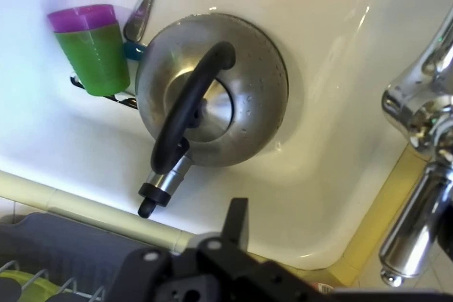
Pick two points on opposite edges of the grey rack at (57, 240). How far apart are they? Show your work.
Physical span: about 6.0 cm
Edge pixels: (48, 273), (64, 217)
Span in pixels = sqrt((64 - 48)^2 + (273 - 217)^2) = 58 px
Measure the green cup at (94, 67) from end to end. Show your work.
Physical span: about 8.4 cm
Edge pixels: (87, 30), (100, 95)
Span in pixels = sqrt((100 - 87)^2 + (95 - 30)^2) = 66 px
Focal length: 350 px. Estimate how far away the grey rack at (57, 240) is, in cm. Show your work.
Distance from the camera = focal length * physical span / span in pixels = 350 * 6.0 / 58 = 36.2 cm
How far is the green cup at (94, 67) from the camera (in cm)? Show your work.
Distance from the camera = focal length * physical span / span in pixels = 350 * 8.4 / 66 = 44.5 cm
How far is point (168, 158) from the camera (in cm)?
30.7
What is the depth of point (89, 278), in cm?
38.0
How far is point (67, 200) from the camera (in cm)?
41.0
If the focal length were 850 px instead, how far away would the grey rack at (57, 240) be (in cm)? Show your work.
Distance from the camera = focal length * physical span / span in pixels = 850 * 6.0 / 58 = 87.9 cm
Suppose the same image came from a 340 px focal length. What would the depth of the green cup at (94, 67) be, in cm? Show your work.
Distance from the camera = focal length * physical span / span in pixels = 340 * 8.4 / 66 = 43.3 cm
